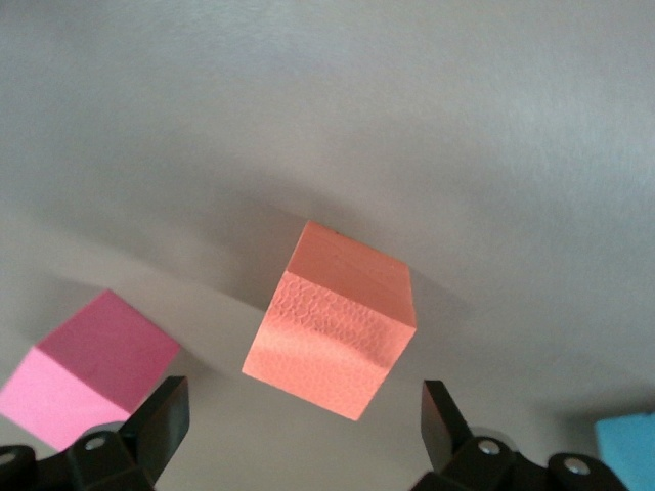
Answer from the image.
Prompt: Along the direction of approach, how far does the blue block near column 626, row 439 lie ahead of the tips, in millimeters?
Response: 61 mm

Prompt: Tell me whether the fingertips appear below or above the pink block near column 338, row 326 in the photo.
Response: Below

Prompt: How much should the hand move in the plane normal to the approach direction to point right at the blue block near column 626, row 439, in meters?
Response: Right: 0.183 m and down: 0.054 m

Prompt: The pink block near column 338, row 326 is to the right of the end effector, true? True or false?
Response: True

